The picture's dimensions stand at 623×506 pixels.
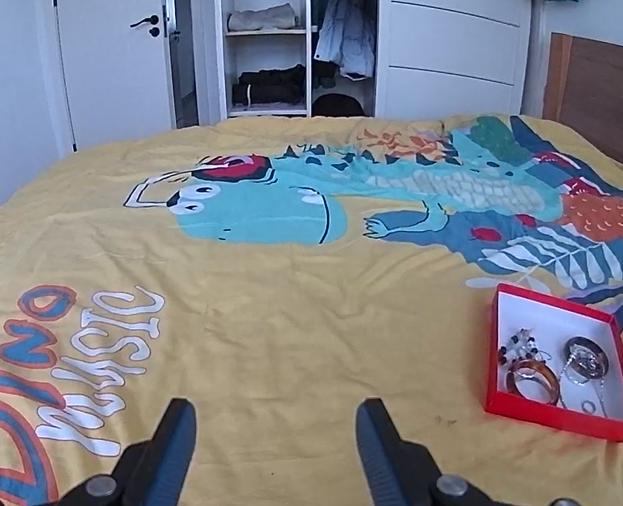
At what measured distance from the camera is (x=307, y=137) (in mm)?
1181

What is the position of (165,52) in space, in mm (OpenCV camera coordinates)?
(-676, -992, 1727)

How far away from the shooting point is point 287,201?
82.4 cm

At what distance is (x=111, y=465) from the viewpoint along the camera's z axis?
1.027 feet

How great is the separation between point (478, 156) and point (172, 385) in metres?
1.084

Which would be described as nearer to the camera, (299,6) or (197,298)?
(197,298)

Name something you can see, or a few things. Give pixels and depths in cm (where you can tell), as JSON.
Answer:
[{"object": "open white wardrobe", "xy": [297, 4]}, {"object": "door", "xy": [123, 20], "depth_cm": 167.9}, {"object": "shallow red box", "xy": [558, 419], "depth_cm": 36.9}, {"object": "amber bangle", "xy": [530, 382]}]

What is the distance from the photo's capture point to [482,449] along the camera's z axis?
35.7cm

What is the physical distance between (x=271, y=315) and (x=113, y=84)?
196.8 cm

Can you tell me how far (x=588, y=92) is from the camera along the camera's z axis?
1.215 metres

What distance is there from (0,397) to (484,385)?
579mm

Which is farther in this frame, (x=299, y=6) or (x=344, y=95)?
(x=344, y=95)

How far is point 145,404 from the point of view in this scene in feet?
1.270

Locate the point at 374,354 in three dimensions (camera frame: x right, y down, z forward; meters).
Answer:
(0.076, 0.120, 0.476)

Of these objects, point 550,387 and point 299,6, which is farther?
point 299,6

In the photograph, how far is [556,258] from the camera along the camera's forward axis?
67.5 centimetres

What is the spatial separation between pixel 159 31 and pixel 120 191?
1.242 m

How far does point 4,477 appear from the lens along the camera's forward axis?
0.273 m
